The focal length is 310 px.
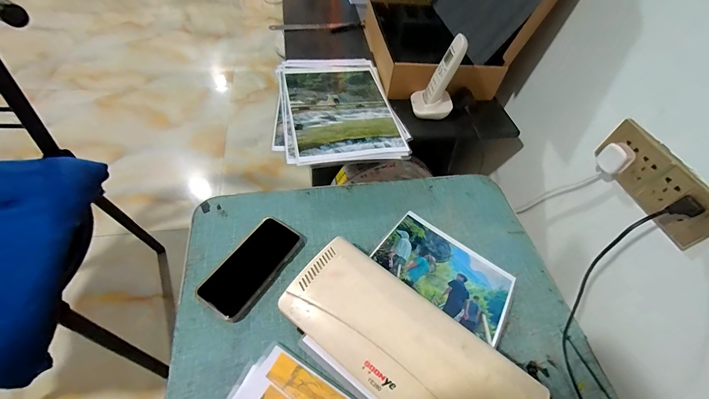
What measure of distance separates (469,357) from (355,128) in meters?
0.431

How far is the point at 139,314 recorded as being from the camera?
2.812 feet

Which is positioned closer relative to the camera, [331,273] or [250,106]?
[331,273]

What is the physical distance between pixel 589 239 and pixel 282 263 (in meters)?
0.570

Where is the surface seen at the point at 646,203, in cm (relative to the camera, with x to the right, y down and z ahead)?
(44.9, 0.5, 47.6)

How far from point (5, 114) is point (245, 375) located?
0.590 meters

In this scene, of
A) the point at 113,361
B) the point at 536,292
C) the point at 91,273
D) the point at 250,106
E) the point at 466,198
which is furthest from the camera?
the point at 250,106

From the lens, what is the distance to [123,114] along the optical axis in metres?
1.354

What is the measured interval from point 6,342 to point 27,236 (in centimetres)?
15.9

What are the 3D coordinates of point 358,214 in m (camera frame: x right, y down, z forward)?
(0.008, 0.027, 0.559)

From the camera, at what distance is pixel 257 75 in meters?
1.681

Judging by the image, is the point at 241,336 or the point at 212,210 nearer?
the point at 241,336

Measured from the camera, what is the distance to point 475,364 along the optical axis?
376 mm

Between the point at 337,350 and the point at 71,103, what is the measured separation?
65.58 inches

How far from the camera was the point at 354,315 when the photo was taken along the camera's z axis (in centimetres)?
40.6

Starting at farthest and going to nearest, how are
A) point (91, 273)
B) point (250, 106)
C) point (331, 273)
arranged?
point (250, 106), point (91, 273), point (331, 273)

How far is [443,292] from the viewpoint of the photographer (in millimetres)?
465

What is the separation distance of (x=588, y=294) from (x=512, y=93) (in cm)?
47.5

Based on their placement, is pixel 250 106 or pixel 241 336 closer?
pixel 241 336

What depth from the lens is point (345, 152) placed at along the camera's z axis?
57.1 cm

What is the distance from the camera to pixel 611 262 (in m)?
0.541

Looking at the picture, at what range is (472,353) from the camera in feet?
1.257

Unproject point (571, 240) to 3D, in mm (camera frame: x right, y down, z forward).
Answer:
(443, 83, 629)
